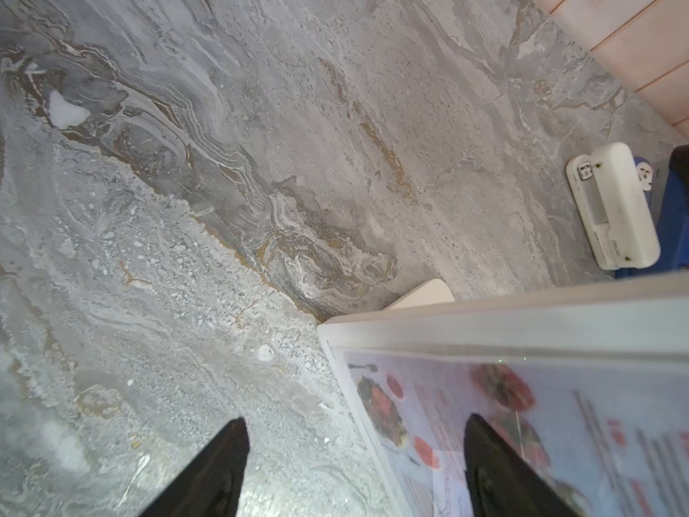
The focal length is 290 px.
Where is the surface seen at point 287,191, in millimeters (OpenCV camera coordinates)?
(-39, -43, 204)

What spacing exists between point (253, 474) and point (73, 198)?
18.9 centimetres

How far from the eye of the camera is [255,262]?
0.640ft

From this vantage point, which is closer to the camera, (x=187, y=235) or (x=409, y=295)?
(x=187, y=235)

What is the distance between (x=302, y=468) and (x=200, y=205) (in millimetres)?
174

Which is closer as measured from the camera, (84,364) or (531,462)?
(531,462)

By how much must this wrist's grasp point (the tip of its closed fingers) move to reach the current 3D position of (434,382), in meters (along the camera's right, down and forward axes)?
(0.033, -0.006, 0.020)

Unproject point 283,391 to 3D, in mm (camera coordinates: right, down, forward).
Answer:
(-40, 82, 191)

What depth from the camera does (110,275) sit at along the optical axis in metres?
0.175

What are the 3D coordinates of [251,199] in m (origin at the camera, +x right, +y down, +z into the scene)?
(-0.062, -0.037, 0.198)

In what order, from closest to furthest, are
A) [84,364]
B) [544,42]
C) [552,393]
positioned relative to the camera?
[552,393] < [84,364] < [544,42]

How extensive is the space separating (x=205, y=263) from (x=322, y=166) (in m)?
0.100

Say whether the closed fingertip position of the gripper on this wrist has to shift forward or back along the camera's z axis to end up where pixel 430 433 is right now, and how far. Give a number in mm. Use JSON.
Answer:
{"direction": "forward", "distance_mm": 36}

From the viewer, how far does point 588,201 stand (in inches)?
10.13

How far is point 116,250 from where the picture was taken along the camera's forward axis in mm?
177

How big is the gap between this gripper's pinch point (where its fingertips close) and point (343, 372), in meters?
0.094

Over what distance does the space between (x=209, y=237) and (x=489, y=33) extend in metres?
0.291

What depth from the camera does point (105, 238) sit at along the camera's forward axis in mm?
176

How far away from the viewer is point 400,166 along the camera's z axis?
227 millimetres

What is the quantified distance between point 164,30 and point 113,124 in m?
0.067

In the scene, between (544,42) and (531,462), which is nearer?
(531,462)

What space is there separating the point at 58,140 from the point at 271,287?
145 millimetres

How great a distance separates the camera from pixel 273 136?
0.674 ft

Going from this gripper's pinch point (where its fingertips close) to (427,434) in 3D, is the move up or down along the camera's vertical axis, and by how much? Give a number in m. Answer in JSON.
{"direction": "down", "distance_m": 0.025}

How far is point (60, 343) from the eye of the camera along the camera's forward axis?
166 millimetres

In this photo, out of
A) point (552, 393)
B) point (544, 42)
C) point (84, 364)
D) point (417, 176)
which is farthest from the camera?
point (544, 42)

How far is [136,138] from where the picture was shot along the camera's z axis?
18.5 centimetres
